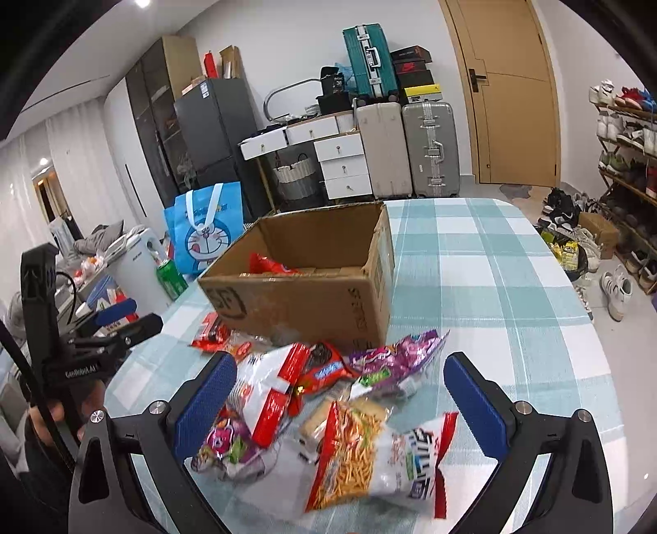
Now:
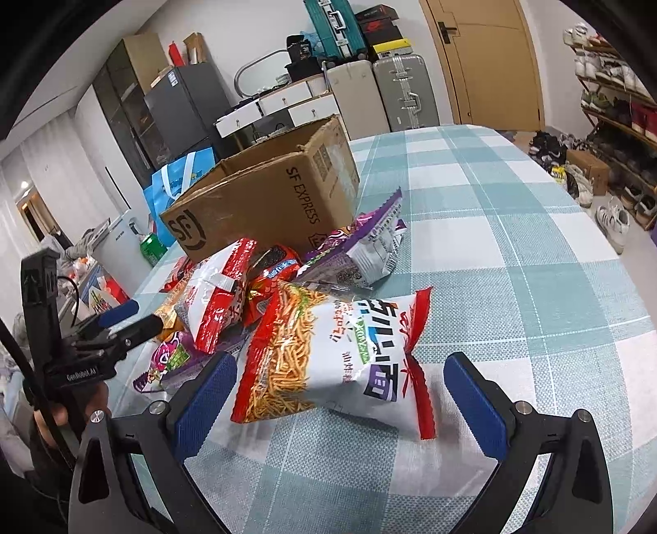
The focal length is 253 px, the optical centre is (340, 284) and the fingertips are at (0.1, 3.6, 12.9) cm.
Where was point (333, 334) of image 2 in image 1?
[390, 461]
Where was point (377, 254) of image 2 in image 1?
[420, 381]
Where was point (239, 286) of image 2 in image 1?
[291, 387]
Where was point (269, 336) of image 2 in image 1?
[333, 450]
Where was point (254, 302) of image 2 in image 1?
[300, 397]
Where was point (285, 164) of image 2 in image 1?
[348, 284]
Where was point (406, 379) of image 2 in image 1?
[433, 485]
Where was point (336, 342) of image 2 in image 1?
[392, 466]
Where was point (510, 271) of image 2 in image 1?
[518, 389]
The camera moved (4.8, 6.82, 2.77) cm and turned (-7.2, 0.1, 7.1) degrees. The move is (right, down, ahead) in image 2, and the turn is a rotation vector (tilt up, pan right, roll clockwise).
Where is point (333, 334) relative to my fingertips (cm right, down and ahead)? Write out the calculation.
In image 1: (390, 461)
Lens distortion: too large to triangulate
Estimated depth ≈ 11.5 cm
Right of the camera = (x − centre x) × depth / focal length = (333 − 340) × 11.5 / 253 = -0.3 cm
Down from the camera = (y − centre y) × depth / focal length = (334 − 284) × 11.5 / 253 = 2.3 cm
From the fingertips = (right, down, depth) − fingertips = (-0.3, 2.3, 11.5) − (0.1, 3.6, 12.9) = (-0.4, -1.3, -1.4) cm
Between the fingers? maybe
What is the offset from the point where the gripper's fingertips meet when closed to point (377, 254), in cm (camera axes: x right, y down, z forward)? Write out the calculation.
In image 1: (420, 381)
Lens distortion: too large to triangulate
Estimated depth ≈ 17.1 cm
Right of the camera = (x − centre x) × depth / focal length = (377 − 340) × 17.1 / 253 = 2.5 cm
Down from the camera = (y − centre y) × depth / focal length = (254 − 284) × 17.1 / 253 = -2.0 cm
From the fingertips = (right, down, depth) − fingertips = (2.5, -2.0, 17.1) − (0.1, 3.6, 12.9) = (2.4, -5.6, 4.2) cm
Between the fingers? no
